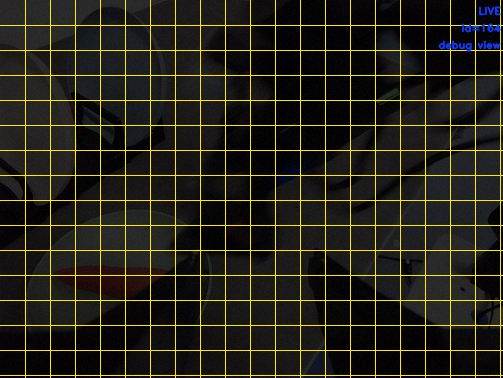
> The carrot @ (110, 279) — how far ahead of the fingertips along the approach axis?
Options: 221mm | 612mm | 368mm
221mm
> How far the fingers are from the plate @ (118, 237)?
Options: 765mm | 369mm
369mm
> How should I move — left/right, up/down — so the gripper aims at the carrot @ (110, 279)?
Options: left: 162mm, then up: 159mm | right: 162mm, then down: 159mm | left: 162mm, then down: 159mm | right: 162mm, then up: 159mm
left: 162mm, then down: 159mm
